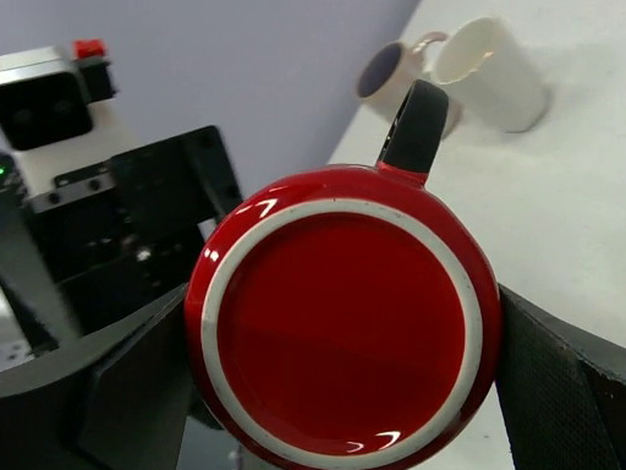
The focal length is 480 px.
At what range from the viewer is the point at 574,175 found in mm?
434

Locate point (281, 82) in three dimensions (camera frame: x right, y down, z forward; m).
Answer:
(-0.053, -0.260, 0.819)

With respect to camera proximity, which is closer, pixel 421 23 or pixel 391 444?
pixel 391 444

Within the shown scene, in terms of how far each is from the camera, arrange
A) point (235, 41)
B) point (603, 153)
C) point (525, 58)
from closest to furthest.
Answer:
point (603, 153) < point (525, 58) < point (235, 41)

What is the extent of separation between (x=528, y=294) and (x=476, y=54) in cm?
25.1

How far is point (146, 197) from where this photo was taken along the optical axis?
0.815 ft

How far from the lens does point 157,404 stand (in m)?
0.110

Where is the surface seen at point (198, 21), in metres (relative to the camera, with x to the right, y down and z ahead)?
(-0.176, -0.329, 0.742)

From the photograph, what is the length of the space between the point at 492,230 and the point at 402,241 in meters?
0.410

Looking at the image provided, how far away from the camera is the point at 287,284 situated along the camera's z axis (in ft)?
0.371

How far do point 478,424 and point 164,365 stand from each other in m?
0.369

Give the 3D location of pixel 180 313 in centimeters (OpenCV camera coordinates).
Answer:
(-3.3, 2.0, 12.3)

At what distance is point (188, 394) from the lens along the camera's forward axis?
132 mm

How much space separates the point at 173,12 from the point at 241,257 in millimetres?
726

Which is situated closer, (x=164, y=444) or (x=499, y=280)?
(x=164, y=444)

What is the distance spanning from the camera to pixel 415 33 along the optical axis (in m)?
0.800

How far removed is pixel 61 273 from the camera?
24.5cm

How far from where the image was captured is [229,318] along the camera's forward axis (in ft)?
0.381

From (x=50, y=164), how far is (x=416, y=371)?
0.723 ft

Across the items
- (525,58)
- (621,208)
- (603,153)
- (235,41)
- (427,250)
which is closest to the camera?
(427,250)

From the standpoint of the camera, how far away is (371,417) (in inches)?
4.52

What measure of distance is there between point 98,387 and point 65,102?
201mm

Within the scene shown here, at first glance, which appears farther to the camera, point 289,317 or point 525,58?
point 525,58
